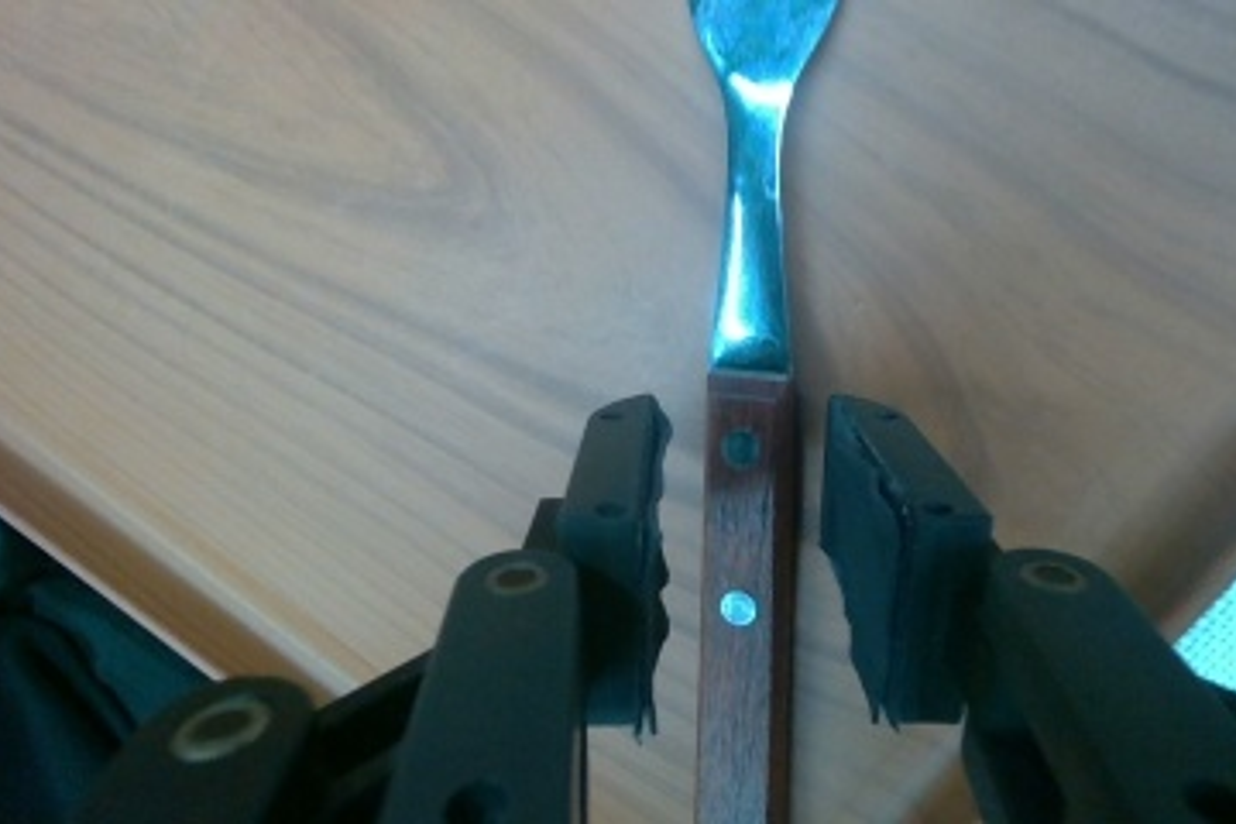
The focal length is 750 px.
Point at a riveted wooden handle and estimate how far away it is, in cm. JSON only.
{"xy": [746, 581], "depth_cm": 9.7}
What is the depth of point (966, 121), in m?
0.10
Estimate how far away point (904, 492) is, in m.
0.07
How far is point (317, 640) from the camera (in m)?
0.17
